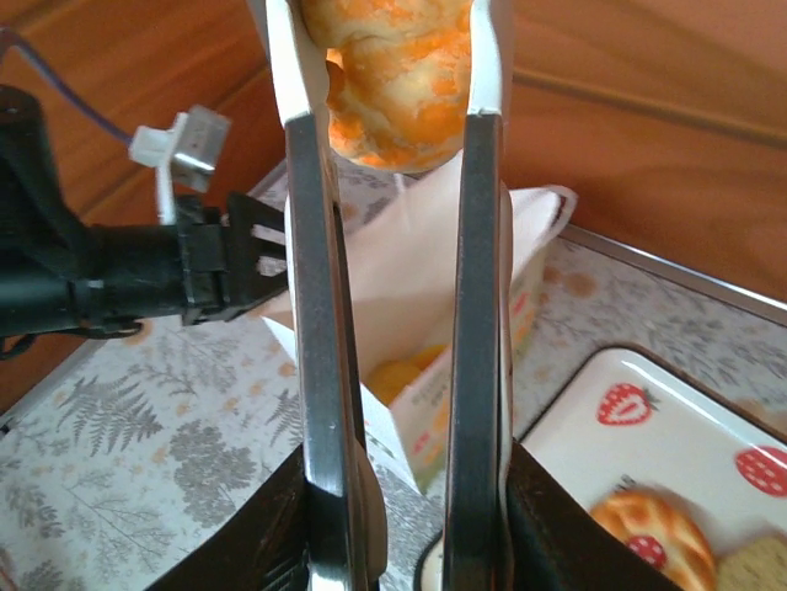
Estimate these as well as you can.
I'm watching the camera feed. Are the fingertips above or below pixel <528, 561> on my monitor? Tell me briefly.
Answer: The fingertips appear above pixel <528, 561> in the 2D image.
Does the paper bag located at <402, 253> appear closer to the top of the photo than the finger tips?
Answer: Yes.
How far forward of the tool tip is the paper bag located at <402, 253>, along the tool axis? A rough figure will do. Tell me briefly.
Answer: Around 12 in to go.
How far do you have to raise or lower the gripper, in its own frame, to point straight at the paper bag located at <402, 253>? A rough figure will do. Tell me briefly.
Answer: It's 3 in down.
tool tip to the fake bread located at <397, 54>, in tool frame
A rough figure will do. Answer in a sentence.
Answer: Move 0 in to the left, 3 in up and 2 in forward.
